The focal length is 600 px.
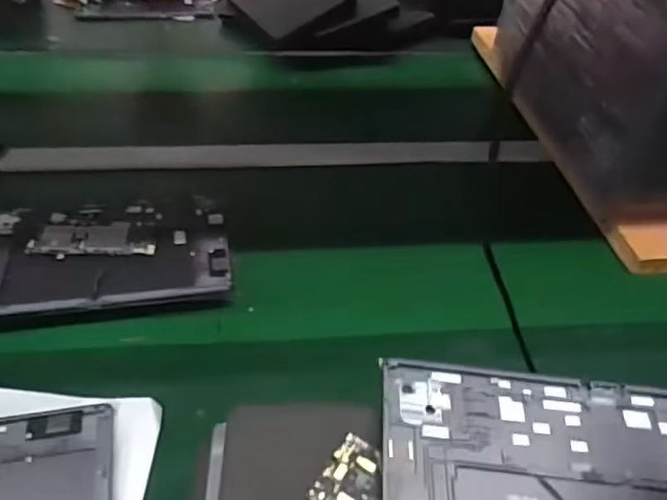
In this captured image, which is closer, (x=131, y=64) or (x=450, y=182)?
(x=450, y=182)

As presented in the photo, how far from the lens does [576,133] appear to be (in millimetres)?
718

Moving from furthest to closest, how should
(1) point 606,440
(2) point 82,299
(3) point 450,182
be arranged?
(3) point 450,182 → (2) point 82,299 → (1) point 606,440

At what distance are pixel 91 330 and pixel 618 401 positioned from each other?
0.439 metres

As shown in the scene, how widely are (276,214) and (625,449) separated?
1.627 ft

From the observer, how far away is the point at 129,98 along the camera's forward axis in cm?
112.6

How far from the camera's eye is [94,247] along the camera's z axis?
59.7 centimetres

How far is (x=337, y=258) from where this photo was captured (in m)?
0.571

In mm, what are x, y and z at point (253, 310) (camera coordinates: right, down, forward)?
(-76, 58, 571)

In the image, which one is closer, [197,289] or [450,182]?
[197,289]

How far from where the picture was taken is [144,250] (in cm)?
60.0

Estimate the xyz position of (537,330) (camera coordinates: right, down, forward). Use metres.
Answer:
(0.215, 0.085, 0.635)

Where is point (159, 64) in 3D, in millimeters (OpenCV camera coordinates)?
(-328, -350, 1119)

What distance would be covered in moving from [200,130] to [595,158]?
30.10 inches

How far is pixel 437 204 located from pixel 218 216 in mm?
285

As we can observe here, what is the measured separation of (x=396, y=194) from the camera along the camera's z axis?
30.09 inches

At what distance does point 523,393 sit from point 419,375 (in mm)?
65

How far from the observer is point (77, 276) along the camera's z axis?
57.0 centimetres

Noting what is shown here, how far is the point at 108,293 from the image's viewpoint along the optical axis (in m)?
0.557

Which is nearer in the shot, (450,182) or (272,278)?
(272,278)

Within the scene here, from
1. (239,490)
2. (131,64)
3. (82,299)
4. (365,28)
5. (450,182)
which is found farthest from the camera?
(131,64)

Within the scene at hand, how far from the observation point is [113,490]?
0.426m

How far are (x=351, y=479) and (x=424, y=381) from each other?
0.078 m
